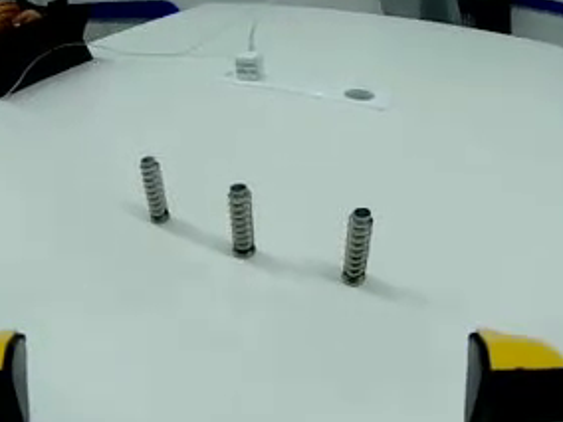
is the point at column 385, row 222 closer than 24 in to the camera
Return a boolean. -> true
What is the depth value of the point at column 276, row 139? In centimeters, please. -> roughly 45.2 cm
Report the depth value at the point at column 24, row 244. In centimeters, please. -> roughly 31.0 cm
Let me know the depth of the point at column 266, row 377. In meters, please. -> roughly 0.228 m
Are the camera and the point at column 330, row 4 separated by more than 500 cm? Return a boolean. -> false
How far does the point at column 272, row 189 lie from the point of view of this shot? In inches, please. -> roughly 14.8 in
